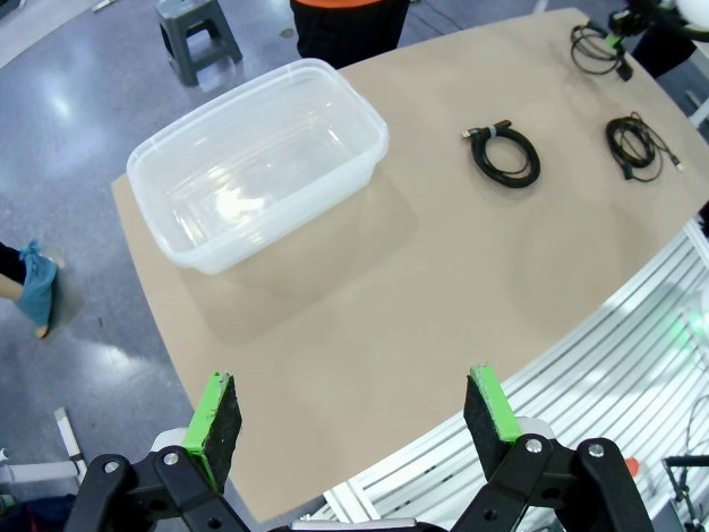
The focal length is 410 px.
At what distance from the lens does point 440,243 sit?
1.936 ft

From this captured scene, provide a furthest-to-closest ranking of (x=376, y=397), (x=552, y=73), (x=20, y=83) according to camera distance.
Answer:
1. (x=20, y=83)
2. (x=552, y=73)
3. (x=376, y=397)

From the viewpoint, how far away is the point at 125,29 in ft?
6.845

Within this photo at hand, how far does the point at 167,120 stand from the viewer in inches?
70.49

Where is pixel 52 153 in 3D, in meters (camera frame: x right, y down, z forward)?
(-1.632, -0.620, 1.743)

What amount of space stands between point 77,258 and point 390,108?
157.4cm

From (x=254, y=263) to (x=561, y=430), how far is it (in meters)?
0.597

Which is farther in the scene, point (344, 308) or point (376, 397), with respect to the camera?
point (344, 308)

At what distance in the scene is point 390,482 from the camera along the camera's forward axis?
1.989ft

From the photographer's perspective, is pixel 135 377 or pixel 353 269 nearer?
pixel 353 269

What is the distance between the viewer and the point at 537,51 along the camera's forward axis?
0.757 meters

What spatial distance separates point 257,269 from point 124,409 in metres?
1.203

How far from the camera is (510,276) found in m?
0.575

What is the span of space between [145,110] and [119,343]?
1184 mm

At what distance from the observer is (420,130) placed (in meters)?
0.662

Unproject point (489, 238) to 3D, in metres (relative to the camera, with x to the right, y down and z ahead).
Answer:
(0.203, -0.042, 0.595)

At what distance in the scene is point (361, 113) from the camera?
1.775 ft

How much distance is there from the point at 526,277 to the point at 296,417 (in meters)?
0.382

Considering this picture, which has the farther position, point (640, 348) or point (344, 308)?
point (640, 348)

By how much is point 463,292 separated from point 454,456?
0.285m

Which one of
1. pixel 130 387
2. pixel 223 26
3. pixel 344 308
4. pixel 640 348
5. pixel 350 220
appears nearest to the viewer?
pixel 344 308

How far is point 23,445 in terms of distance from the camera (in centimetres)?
123.3

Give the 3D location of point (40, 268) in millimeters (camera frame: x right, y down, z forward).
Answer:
(-1326, 5, 1377)
